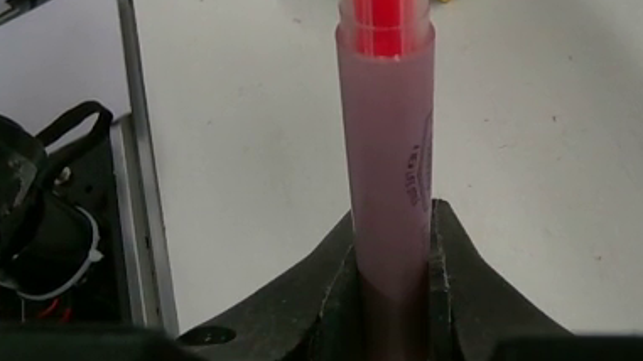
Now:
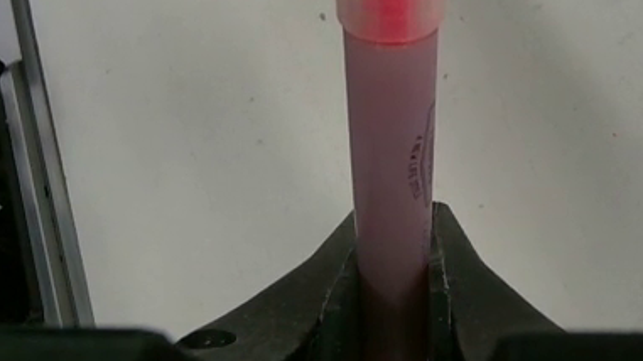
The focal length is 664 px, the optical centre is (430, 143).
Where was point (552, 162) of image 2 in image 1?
out of view
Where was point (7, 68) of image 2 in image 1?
[117, 121]
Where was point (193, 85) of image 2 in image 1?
[291, 133]
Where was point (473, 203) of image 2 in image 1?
[589, 255]
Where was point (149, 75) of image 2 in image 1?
[248, 124]
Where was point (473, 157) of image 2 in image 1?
[587, 205]
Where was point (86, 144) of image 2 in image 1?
[186, 193]
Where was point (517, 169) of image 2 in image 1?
[638, 217]
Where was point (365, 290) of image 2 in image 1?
on the gripper
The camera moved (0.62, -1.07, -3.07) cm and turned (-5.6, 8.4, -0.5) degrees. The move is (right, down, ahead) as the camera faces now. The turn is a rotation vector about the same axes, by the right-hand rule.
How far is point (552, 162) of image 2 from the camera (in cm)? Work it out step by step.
In image 1: out of view, so can't triangulate
Estimated depth: about 41.0 cm
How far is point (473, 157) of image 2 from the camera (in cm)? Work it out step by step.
In image 1: (587, 205)
Lens distortion: small
With the camera's turn undone = (587, 205) rotated by (5.6, -8.4, 0.5) degrees = (486, 140)
Shift in y = 140 - 157 = -17 px
Pixels from centre = 140 - 143 = -3 px
Depth = (focal length * move down - pixels from centre * move ahead) / shift = (664 * (-1.07) - (-3) * (-3.07)) / (-17) = (-710.48 - 9.21) / (-17) = -719.69 / (-17) = 42.3 cm
